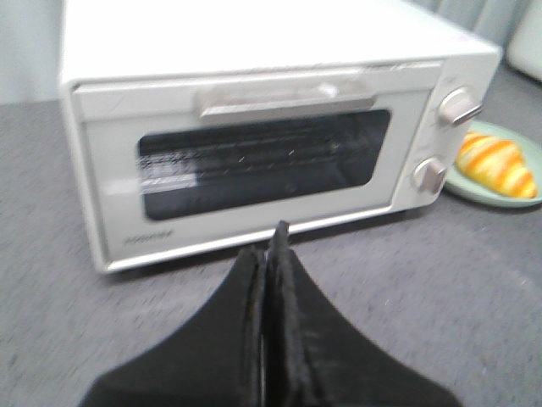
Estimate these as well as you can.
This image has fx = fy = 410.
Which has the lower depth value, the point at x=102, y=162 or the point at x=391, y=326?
the point at x=102, y=162

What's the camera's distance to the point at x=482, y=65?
about 0.369 m

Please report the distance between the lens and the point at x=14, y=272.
about 0.385 m

